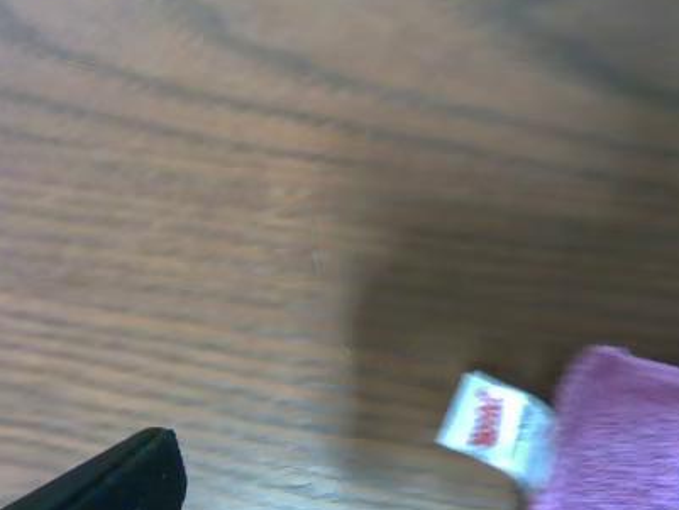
From where the picture was taken, the surface at (x=466, y=138) is about 165 millimeters away.
In camera coordinates, the surface at (x=281, y=24) has a depth of 187 millimeters.
Of the surface at (x=369, y=119) and the surface at (x=463, y=451), the camera is closer to the surface at (x=463, y=451).
The distance from the camera to the surface at (x=561, y=282) is 150 millimeters.
By my estimate, the surface at (x=344, y=451) is 154 millimeters from the camera.
Straight-line distance, the surface at (x=369, y=119) to the surface at (x=344, y=451): 99 millimeters.
The surface at (x=300, y=283) sits 167 millimeters from the camera.
